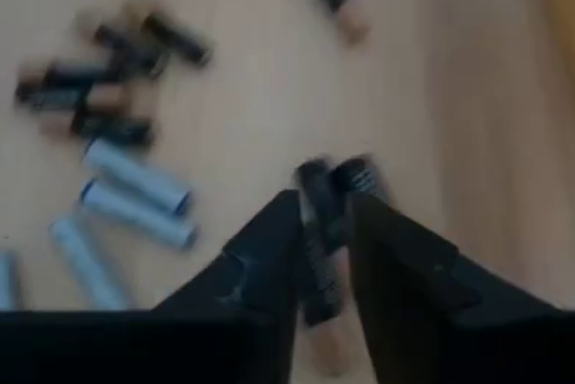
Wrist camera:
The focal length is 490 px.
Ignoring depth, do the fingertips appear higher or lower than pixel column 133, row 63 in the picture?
Lower

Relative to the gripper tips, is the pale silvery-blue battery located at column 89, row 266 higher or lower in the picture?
Lower

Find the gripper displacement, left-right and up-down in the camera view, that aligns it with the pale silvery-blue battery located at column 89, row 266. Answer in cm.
Left: 7.5 cm and down: 4.8 cm

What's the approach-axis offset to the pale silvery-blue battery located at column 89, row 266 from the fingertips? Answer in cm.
4.5 cm

